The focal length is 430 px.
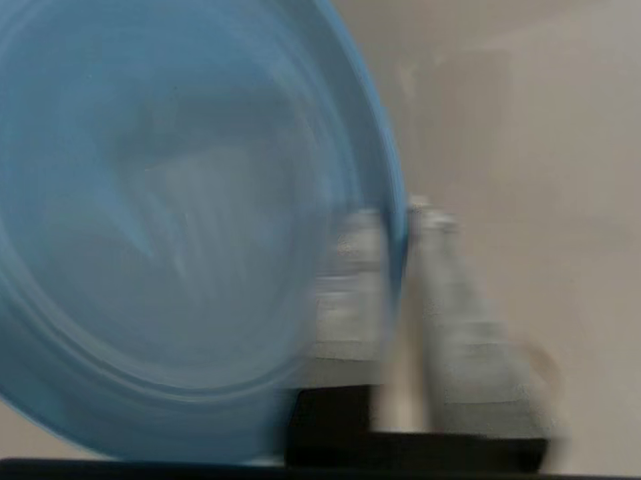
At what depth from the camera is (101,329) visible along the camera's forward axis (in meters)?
0.201

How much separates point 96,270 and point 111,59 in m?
0.090

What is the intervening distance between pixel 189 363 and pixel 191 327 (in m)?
0.016

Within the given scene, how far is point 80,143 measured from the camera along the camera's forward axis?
0.614ft

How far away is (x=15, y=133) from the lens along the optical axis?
18.0cm

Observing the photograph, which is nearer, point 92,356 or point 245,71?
point 245,71

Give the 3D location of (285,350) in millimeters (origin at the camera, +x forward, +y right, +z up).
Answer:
(183, -14, -47)

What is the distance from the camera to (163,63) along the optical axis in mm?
169

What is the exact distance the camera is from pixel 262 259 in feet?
0.618

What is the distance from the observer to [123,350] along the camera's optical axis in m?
0.200

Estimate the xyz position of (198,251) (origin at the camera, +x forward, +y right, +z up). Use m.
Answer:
(0.195, -0.053, -0.005)

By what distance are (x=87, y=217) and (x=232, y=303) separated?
74 millimetres

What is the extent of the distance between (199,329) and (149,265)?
3.7 centimetres

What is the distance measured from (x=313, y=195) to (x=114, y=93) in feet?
0.294

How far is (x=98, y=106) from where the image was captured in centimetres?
18.1

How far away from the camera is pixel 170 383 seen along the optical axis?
0.197m

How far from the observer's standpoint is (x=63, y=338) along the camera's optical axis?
199 mm

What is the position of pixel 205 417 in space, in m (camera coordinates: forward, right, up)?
(0.189, -0.049, -0.077)

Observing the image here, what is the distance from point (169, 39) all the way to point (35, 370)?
0.490 feet
